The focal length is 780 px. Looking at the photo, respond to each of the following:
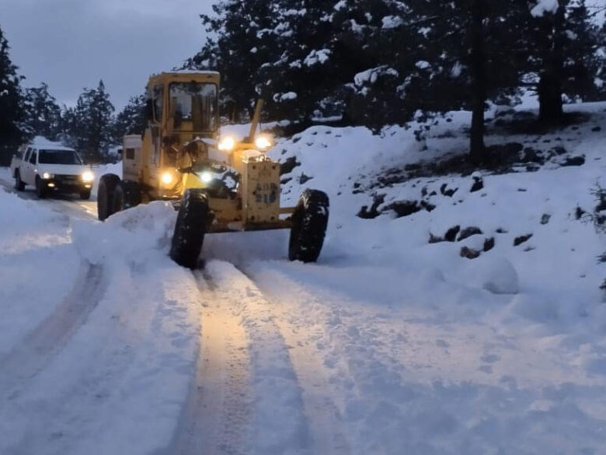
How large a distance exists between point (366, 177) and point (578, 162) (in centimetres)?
536

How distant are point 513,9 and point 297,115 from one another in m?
13.8

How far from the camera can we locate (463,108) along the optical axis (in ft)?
58.0

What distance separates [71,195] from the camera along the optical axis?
27265 millimetres

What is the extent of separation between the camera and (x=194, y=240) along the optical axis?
11.1m

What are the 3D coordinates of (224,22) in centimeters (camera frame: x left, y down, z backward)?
(311, -813, -3103)

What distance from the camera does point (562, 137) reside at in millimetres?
16025

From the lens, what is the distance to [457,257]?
11568 mm

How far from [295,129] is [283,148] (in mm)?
6167

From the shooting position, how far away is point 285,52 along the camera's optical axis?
88.2 ft

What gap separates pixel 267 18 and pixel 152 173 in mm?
15710

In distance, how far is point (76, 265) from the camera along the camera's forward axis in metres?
10.7

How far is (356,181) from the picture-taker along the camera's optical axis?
18.1 m

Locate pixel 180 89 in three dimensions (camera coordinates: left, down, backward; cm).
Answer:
(227, -257, -1445)

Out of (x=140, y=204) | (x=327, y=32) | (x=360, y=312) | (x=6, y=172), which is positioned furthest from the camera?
(x=6, y=172)

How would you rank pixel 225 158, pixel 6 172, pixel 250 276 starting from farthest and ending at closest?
pixel 6 172
pixel 225 158
pixel 250 276

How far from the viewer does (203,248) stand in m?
12.8

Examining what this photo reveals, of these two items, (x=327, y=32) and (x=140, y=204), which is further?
(x=327, y=32)

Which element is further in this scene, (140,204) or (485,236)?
(140,204)

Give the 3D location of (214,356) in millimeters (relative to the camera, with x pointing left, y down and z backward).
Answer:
(762, 1114, -6730)

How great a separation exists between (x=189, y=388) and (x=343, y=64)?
21.3 metres

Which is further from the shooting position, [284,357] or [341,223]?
[341,223]

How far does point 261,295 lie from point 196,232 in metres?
2.26
